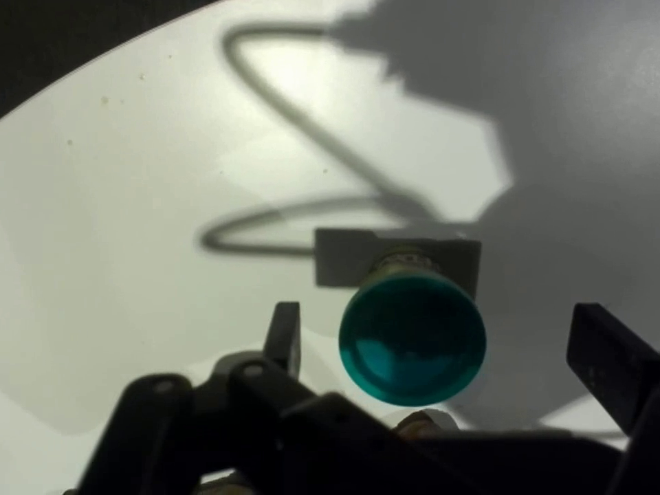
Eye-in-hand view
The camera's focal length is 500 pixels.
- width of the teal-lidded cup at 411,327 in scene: 5.2 cm
